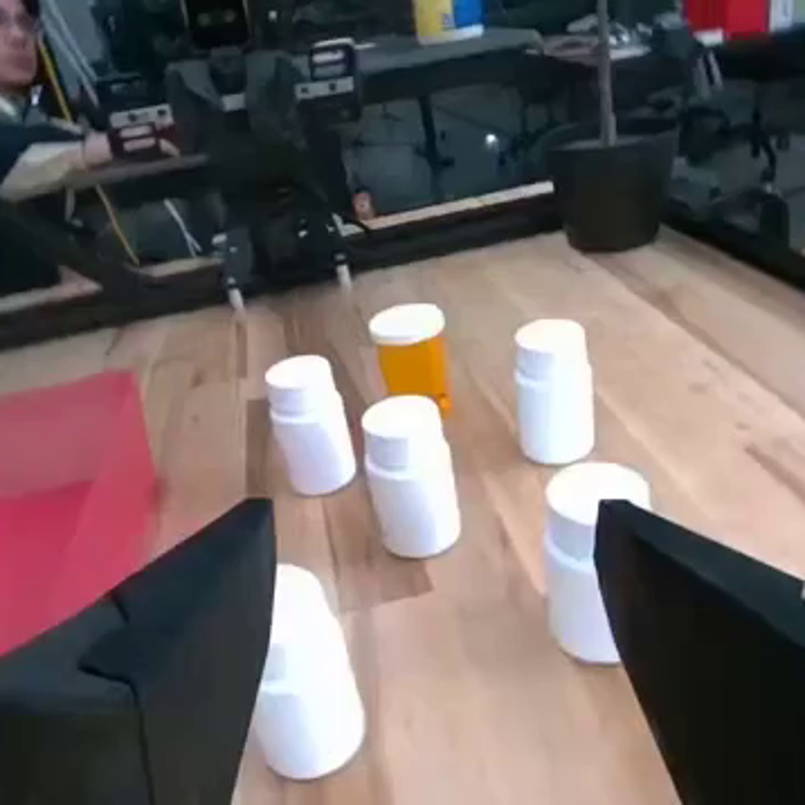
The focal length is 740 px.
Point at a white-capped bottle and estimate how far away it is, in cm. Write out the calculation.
Location: (306, 403)
Edges: (294, 357), (325, 493)
Size in pixels = √((325 − 294)² + (493 − 357)²) = 139 px
Real size ≈ 7.8 cm
Distance from the camera = focal length × real size / size in pixels = 740 × 7.8 / 139 = 41.5 cm
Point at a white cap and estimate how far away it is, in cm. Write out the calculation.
Location: (405, 324)
Edges: (369, 324), (444, 324)
Size in pixels = 444 − 369 = 75 px
Real size ≈ 4.4 cm
Distance from the camera = focal length × real size / size in pixels = 740 × 4.4 / 75 = 43.4 cm
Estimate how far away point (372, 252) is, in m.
0.741
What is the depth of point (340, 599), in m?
0.338
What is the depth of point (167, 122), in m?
0.505
